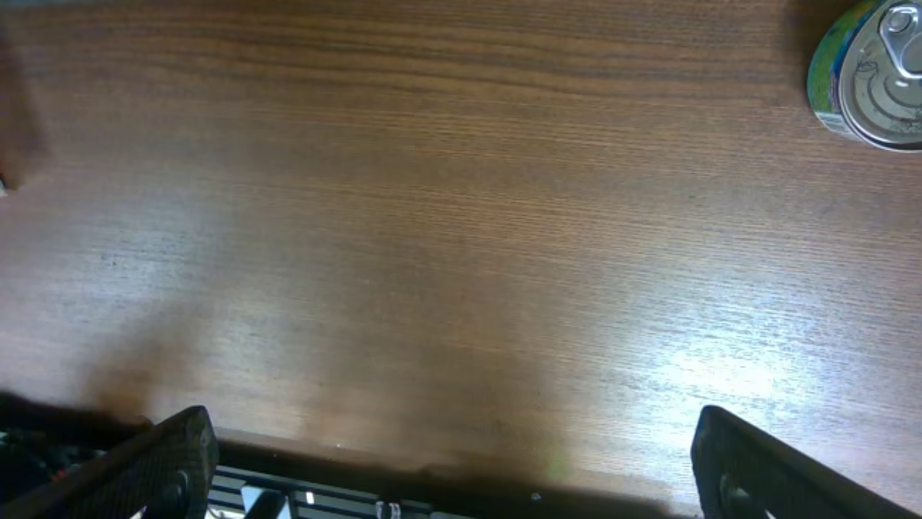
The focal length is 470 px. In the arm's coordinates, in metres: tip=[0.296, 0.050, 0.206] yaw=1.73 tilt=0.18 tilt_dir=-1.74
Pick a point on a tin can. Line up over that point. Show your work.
Tin can: pixel (866, 67)
Spot straight below the gripper: (517, 190)
Offset right in the picture ≈ 0.157 m
Offset up in the picture ≈ 0.071 m
Picture right, in the arm's axes = (cos(yaw), sin(yaw)) = (cos(1.73), sin(1.73)) = (-0.159, 0.987)
Picture up, in the arm's axes = (-sin(yaw), cos(yaw)) = (-0.987, -0.159)
Move = offset right × picture right + offset up × picture up = 0.157 × (-0.159, 0.987) + 0.071 × (-0.987, -0.159) = (-0.095, 0.144) m
Target = tip + move = (0.296, 0.050) + (-0.095, 0.144) = (0.201, 0.194) m
Distance to move = √((-0.095)² + 0.144²) = 0.173 m
Already lined up (within 0.02 m)? 0.173 ≥ 0.02, so no
